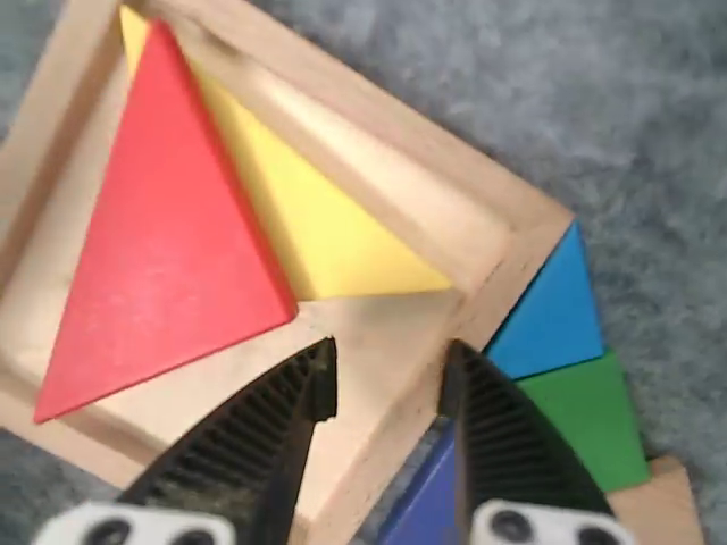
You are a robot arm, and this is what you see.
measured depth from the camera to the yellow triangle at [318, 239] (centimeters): 12.5
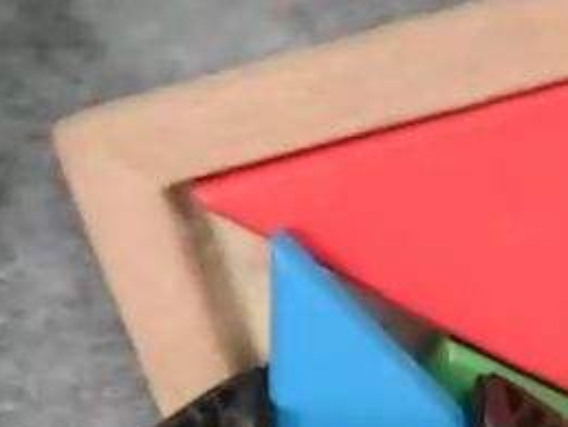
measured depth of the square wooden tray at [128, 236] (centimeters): 12.0
